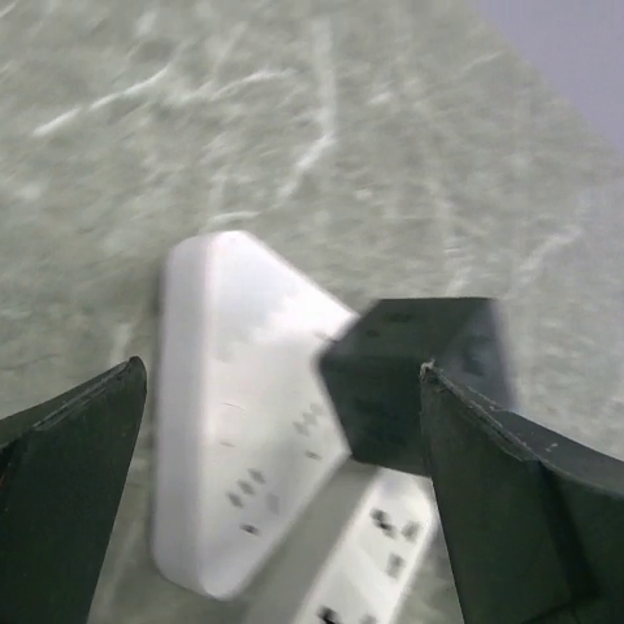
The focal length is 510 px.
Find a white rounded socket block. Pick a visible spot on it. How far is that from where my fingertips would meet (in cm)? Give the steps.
Where the fingertips would meet: at (280, 376), depth: about 14.9 cm
White rounded socket block: at (248, 436), depth: about 19.3 cm
Ahead = object depth - fingertip depth = 19.3 - 14.9 = 4.4 cm
Right of the fingertips: about -1.4 cm
Down from the fingertips: about 2.8 cm
Total distance = sqrt(ahead^2 + right^2 + down^2) = sqrt(4.4^2 + (-1.4)^2 + 2.8^2) = 5.4 cm
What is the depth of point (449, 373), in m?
0.187
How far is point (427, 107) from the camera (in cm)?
41.3
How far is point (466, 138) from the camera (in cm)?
44.5
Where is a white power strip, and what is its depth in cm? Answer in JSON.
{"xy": [347, 568], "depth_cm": 21.9}
